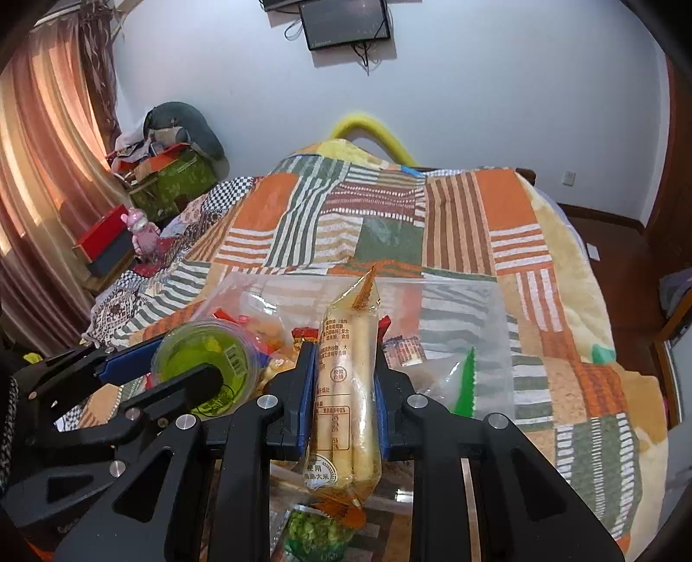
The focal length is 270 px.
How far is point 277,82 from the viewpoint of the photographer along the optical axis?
1079 millimetres

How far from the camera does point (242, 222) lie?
55.6 centimetres

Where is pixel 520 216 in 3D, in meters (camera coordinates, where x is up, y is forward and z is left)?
(0.126, 0.386, -0.325)

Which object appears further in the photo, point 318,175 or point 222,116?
point 222,116

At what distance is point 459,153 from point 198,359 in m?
1.480

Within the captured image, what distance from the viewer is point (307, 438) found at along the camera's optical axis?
2.76 inches

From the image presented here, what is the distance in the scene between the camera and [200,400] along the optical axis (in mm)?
103

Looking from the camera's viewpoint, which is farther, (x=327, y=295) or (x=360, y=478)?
(x=327, y=295)

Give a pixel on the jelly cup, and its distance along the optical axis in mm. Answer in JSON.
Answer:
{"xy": [209, 346], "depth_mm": 127}

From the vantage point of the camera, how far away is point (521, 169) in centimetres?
64.3

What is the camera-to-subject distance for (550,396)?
14.8 centimetres

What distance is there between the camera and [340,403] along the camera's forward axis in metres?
0.085

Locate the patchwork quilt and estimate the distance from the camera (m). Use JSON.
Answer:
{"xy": [433, 208], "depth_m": 0.468}

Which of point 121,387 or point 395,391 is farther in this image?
point 121,387

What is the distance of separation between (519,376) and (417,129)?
134.1 cm

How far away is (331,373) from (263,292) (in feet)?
0.835

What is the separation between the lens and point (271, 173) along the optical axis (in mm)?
639

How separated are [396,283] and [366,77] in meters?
1.241

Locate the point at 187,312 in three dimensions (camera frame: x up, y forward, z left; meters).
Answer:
(-0.036, 0.335, 0.214)

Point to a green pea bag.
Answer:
(316, 536)
